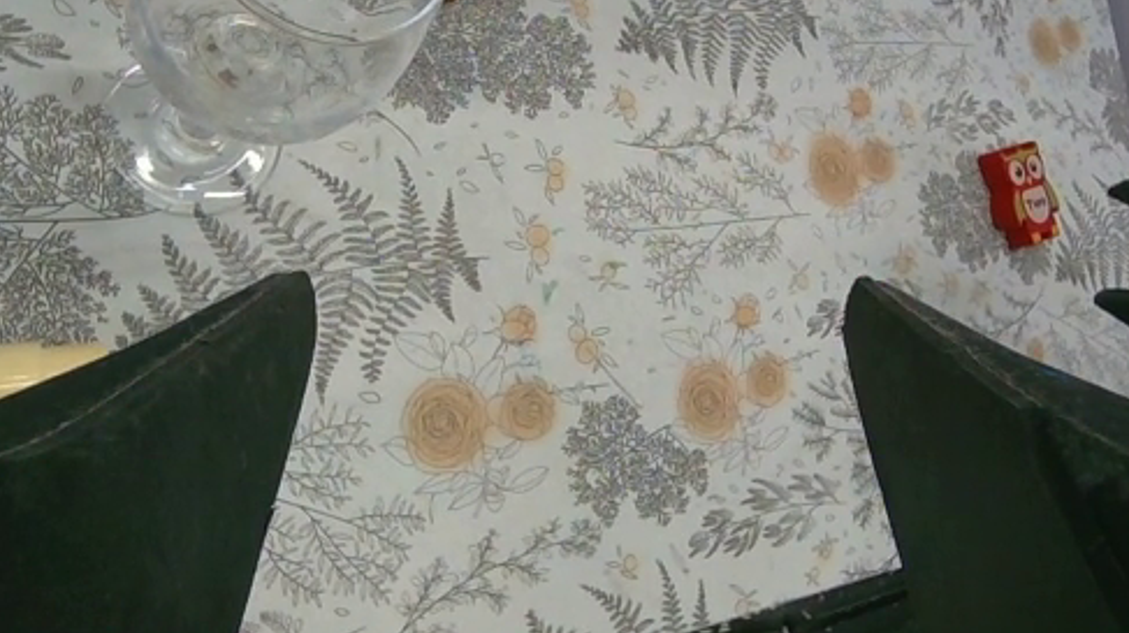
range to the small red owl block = 0.625m
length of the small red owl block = 0.068m
